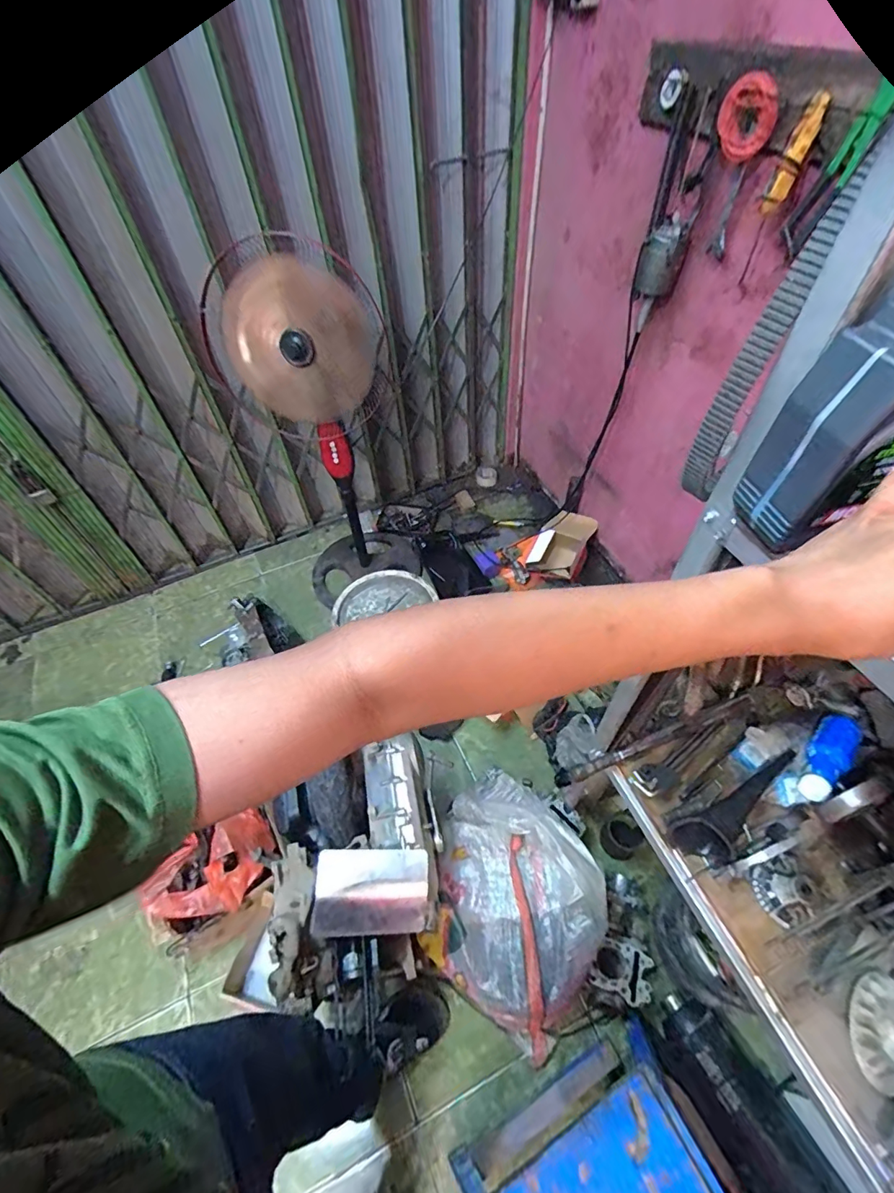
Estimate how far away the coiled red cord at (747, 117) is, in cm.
80.6
